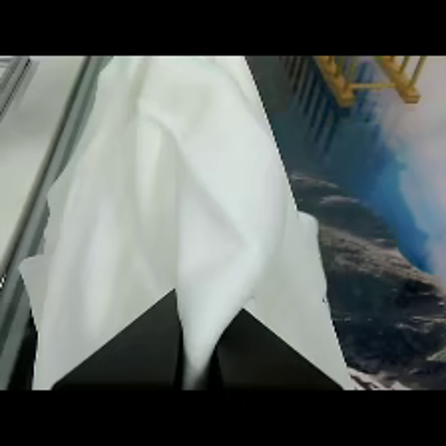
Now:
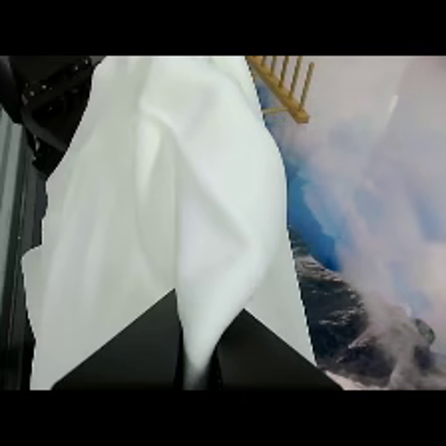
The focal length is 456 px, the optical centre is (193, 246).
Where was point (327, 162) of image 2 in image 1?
[434, 149]
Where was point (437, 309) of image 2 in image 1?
out of view
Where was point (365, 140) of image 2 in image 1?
out of view
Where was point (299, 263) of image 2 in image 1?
[381, 257]
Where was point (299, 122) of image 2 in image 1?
[407, 101]
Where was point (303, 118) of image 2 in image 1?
[412, 97]
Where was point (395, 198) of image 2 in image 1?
out of view
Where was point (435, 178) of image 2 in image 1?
out of view
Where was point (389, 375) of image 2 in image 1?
out of view
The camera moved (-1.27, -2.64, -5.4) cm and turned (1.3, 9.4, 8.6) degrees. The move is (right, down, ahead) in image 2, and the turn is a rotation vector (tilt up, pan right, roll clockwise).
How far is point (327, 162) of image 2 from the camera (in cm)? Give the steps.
Same point in image 1: (434, 149)
Lens distortion: small
With the camera's turn undone = (434, 149) rotated by (-1.3, -9.4, -8.6) degrees = (330, 139)
Disparity in y = 139 - 162 = -23 px
Pixels from centre = 139 - 246 = -107 px
Depth = (focal length * move down - pixels from centre * move ahead) / disparity = (456 * (-2.64) - (-107) * (-5.4)) / (-23) = (-1203.84 - 577.8) / (-23) = -1781.64 / (-23) = 77.5 cm
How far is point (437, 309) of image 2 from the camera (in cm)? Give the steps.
Same point in image 1: out of view, so can't triangulate
Depth ~ 57.8 cm
